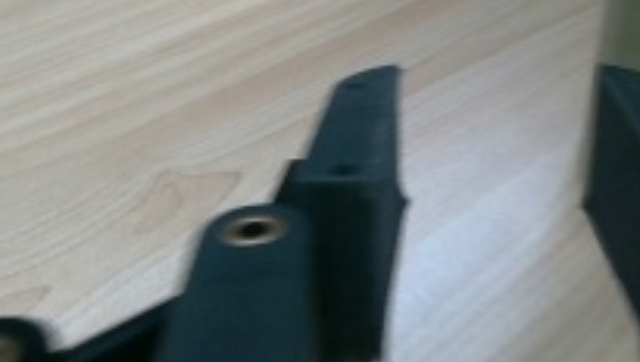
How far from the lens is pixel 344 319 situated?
86mm

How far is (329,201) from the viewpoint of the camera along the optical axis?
8.0 centimetres

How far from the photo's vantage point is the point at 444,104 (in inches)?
10.08

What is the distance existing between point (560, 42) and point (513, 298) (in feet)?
0.412

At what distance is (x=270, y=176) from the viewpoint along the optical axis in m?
0.242

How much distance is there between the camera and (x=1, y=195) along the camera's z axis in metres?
0.248

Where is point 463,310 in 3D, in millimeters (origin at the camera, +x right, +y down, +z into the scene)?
(43, 39, 203)

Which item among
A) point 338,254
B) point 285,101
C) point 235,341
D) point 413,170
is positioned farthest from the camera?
point 285,101

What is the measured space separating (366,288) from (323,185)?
0.014 m

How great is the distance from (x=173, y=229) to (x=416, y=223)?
0.078 meters

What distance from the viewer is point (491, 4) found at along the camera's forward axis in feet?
0.957

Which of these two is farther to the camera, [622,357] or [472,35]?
[472,35]

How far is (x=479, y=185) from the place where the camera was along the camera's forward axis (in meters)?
0.231

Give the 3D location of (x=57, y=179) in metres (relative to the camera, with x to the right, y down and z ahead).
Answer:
(-0.087, -0.001, 0.250)

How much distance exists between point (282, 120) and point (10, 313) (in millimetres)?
103

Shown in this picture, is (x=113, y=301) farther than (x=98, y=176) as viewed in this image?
No

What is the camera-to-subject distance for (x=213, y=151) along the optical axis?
0.252 m

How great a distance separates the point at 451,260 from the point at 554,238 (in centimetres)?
3.5

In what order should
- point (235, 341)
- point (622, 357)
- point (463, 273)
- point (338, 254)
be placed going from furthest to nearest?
point (463, 273) → point (622, 357) → point (338, 254) → point (235, 341)

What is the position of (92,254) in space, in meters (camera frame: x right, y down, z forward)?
(-0.069, 0.022, 0.229)

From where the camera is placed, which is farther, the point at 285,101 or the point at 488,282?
the point at 285,101

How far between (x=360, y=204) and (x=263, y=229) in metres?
0.011

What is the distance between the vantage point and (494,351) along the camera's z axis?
194 mm
